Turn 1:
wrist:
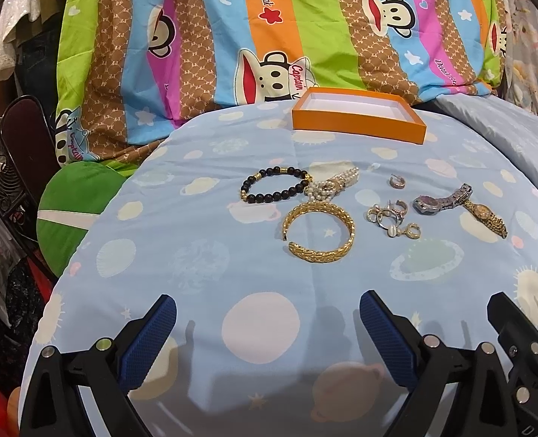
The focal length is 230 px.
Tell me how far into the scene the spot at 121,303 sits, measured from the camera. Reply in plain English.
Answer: Measured from the camera, the spot at 121,303 is 14.6cm away.
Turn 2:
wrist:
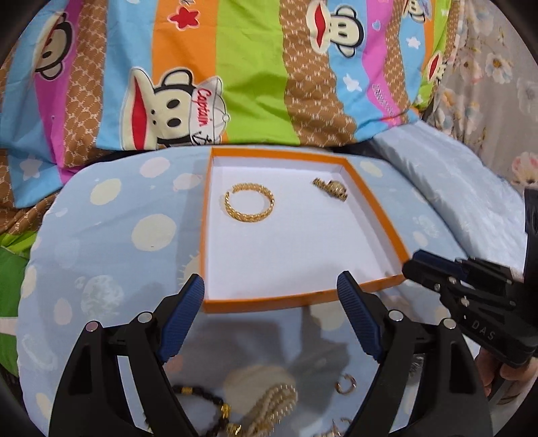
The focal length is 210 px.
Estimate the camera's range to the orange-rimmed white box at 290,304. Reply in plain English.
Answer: The camera is separated from the orange-rimmed white box at 290,304 by 15.4cm.
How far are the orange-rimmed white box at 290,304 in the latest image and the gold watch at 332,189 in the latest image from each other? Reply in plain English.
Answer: The actual distance between the orange-rimmed white box at 290,304 in the latest image and the gold watch at 332,189 in the latest image is close to 17.5cm.
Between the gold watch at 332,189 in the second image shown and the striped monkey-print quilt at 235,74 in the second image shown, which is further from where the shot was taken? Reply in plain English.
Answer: Between the striped monkey-print quilt at 235,74 in the second image shown and the gold watch at 332,189 in the second image shown, the one lying at greater depth is the striped monkey-print quilt.
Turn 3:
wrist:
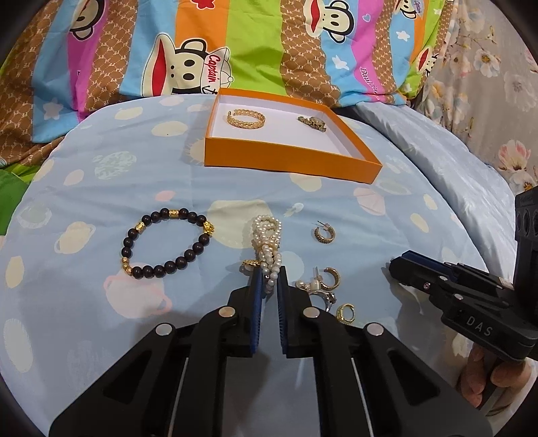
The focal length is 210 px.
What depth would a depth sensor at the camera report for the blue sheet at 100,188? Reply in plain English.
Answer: Along the camera's viewing axis, the blue sheet at 100,188 is 14.9cm out.
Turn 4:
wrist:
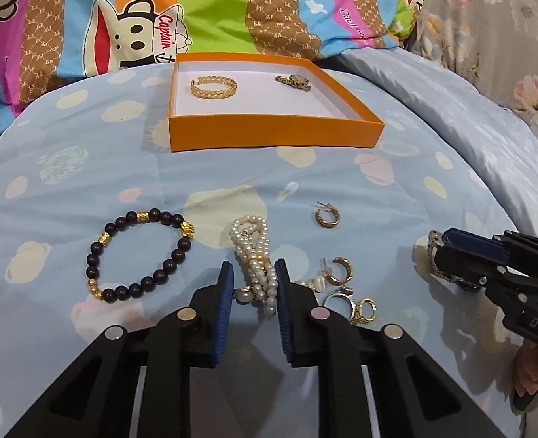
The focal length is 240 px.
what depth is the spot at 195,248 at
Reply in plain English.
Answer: The spot at 195,248 appears at a camera distance of 13.6cm.
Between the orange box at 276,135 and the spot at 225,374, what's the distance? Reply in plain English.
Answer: The spot at 225,374 lies at a distance from the orange box at 276,135 of about 17.7cm.
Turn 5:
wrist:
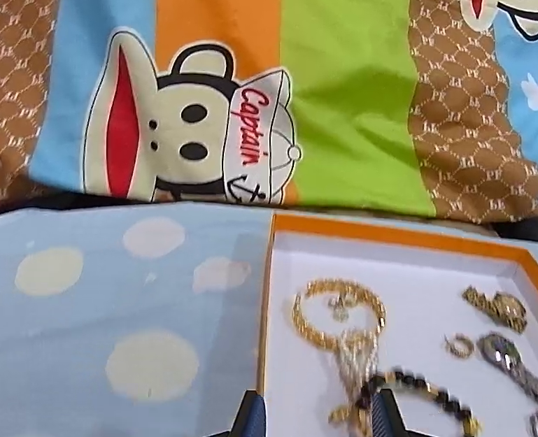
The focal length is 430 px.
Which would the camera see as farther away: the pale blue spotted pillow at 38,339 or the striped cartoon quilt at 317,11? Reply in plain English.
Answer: Comparing the pale blue spotted pillow at 38,339 with the striped cartoon quilt at 317,11, the object at greater depth is the striped cartoon quilt.
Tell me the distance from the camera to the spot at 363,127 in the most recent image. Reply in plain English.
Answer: The spot at 363,127 in the most recent image sits 45.3cm from the camera.
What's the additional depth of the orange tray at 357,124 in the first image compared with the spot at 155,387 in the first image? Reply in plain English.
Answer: From the viewpoint, the orange tray at 357,124 in the first image is farther than the spot at 155,387 in the first image by approximately 20.3cm.
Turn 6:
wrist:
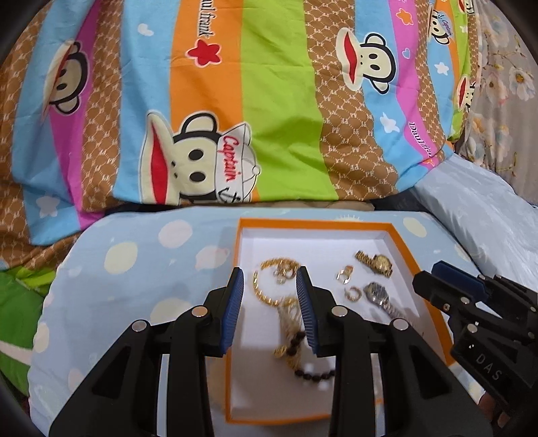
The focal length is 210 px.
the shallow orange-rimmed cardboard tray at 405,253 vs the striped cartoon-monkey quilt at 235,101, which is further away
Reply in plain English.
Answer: In terms of distance to the camera, between the shallow orange-rimmed cardboard tray at 405,253 and the striped cartoon-monkey quilt at 235,101 the larger belongs to the striped cartoon-monkey quilt.
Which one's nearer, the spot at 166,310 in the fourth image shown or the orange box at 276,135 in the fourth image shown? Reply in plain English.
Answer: Checking the spot at 166,310 in the fourth image shown against the orange box at 276,135 in the fourth image shown, the one with less depth is the spot at 166,310 in the fourth image shown.
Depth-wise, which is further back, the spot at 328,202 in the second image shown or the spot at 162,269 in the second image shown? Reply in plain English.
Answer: Ranking the spot at 328,202 in the second image shown and the spot at 162,269 in the second image shown by depth, the farther comes out as the spot at 328,202 in the second image shown.
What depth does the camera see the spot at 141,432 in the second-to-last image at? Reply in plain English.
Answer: Measured from the camera, the spot at 141,432 in the second-to-last image is 17.7cm away.
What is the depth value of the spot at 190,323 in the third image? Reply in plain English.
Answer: The distance between the lens and the spot at 190,323 in the third image is 10.5cm.
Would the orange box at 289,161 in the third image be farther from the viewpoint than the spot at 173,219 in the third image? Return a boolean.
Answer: True
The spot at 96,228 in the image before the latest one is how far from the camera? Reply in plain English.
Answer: The spot at 96,228 in the image before the latest one lies at roughly 31.9cm from the camera.
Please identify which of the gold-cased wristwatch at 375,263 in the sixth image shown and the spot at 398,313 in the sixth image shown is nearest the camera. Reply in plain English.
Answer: Between the gold-cased wristwatch at 375,263 in the sixth image shown and the spot at 398,313 in the sixth image shown, the one that comes first in depth is the spot at 398,313 in the sixth image shown.
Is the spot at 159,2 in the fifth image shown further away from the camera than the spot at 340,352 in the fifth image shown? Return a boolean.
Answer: True
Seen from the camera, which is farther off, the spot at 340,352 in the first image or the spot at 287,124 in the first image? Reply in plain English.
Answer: Between the spot at 340,352 in the first image and the spot at 287,124 in the first image, the greater distance from the camera belongs to the spot at 287,124 in the first image.
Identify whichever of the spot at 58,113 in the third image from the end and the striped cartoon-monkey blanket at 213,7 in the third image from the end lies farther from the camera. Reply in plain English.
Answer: As for the spot at 58,113 in the third image from the end and the striped cartoon-monkey blanket at 213,7 in the third image from the end, the farther away is the striped cartoon-monkey blanket at 213,7 in the third image from the end.
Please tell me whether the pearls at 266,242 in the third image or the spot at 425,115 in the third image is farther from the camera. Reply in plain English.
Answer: Of the pearls at 266,242 in the third image and the spot at 425,115 in the third image, the one with the larger depth is the spot at 425,115 in the third image.
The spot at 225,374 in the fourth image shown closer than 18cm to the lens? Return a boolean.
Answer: True
